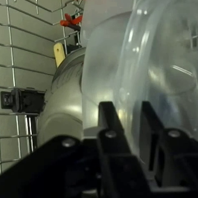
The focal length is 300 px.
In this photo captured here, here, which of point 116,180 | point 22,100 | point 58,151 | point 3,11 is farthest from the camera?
point 3,11

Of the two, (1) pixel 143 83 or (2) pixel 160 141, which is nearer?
(2) pixel 160 141

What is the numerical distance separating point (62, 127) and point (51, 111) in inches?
1.21

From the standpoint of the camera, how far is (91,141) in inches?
5.21

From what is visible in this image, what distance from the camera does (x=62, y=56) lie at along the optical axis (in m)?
0.617

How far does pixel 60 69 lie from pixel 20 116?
124 millimetres

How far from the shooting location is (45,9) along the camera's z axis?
0.681m

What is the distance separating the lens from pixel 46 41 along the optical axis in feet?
2.237

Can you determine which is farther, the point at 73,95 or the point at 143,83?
the point at 73,95

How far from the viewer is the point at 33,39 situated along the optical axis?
0.656m

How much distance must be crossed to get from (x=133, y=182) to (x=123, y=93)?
8.4 centimetres

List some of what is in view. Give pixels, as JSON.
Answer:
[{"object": "clear bowl", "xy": [180, 59]}]

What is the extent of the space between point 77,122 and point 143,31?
0.857ft

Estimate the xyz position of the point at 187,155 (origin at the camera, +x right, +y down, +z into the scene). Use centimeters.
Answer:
(3.0, 2.0, 10.9)

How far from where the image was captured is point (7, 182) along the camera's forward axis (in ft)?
0.312

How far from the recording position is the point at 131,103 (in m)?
0.168

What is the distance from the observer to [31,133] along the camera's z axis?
22.24 inches

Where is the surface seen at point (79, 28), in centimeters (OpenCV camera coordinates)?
(-3.8, -13.5, 57.2)
